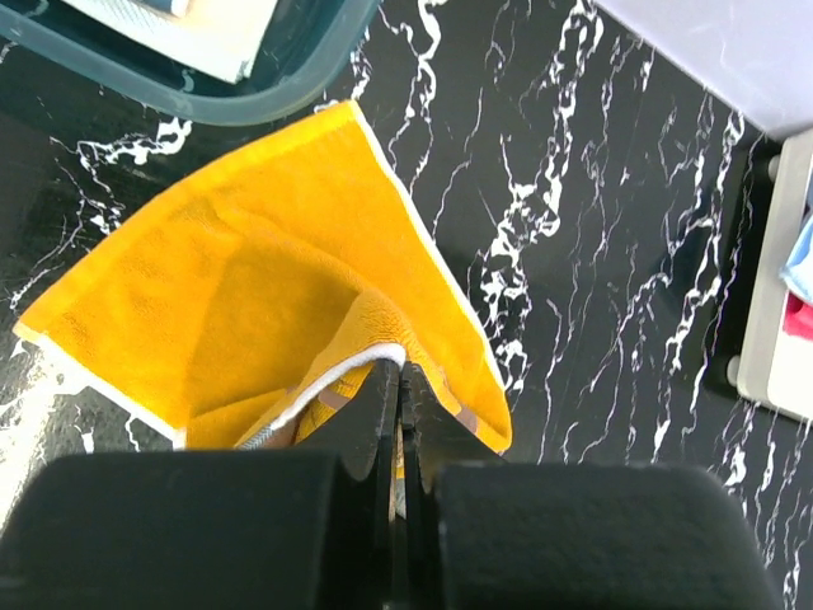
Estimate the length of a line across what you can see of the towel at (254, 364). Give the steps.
Actual size ≈ 21.9 cm
Opposite edges: (149, 424), (441, 259)
Apparent size = √((441 − 149)² + (424 − 259)²) = 335 px
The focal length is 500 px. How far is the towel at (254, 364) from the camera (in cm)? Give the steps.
Depth = focal length × actual size / apparent size = 500 × 21.9 / 335 = 32.7 cm
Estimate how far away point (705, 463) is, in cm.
49.5
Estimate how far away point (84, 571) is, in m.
0.029
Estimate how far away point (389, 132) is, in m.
0.355
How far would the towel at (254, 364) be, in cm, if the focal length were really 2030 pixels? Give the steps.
Depth = focal length × actual size / apparent size = 2030 × 21.9 / 335 = 132.7 cm
